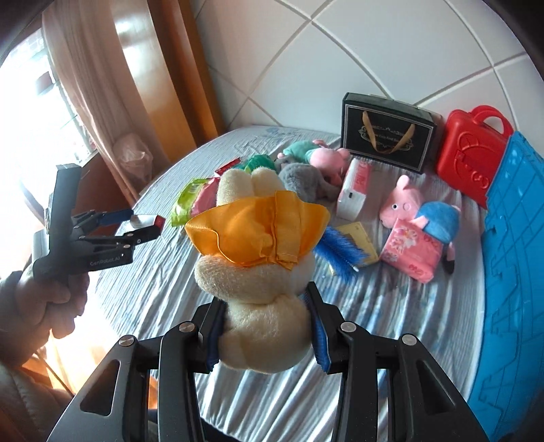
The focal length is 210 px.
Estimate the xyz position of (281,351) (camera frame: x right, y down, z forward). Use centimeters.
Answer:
(0.5, 5.1, 8.0)

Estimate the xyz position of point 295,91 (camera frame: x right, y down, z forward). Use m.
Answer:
(0.098, -0.513, 0.635)

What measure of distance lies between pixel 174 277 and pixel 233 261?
39.3cm

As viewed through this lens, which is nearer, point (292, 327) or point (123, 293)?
point (292, 327)

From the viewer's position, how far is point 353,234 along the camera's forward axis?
0.414 m

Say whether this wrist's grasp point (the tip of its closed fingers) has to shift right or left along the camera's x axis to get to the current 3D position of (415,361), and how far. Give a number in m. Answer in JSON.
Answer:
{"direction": "right", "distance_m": 0.051}

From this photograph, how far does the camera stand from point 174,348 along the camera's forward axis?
0.062m

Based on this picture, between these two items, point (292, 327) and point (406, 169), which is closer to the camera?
point (292, 327)

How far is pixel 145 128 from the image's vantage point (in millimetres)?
1195

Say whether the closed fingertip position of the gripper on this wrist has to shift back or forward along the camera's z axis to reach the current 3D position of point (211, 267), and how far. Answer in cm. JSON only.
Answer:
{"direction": "back", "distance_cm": 3.7}

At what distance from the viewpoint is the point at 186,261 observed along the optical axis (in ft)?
1.450

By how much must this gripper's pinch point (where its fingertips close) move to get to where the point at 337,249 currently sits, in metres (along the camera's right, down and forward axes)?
(0.119, -0.007, 0.228)

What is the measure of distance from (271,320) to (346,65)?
2.387ft

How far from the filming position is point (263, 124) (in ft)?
2.692

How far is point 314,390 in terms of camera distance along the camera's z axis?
25.8cm

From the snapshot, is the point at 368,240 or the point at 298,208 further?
the point at 368,240

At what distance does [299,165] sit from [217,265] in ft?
1.273

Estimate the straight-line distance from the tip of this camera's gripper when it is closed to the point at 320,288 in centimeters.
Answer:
26.5

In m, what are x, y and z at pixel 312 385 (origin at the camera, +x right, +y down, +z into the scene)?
(0.069, 0.241, 0.264)

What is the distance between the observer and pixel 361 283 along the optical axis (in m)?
0.356

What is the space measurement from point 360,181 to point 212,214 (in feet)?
1.247

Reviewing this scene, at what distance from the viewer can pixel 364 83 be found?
1.622ft

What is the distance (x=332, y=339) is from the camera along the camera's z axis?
71 mm

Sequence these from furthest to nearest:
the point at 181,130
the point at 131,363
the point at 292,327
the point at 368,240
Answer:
1. the point at 181,130
2. the point at 368,240
3. the point at 292,327
4. the point at 131,363

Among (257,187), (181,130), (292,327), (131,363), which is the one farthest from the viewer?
(181,130)

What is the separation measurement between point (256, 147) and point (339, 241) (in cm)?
48.9

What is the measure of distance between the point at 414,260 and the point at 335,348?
0.335 m
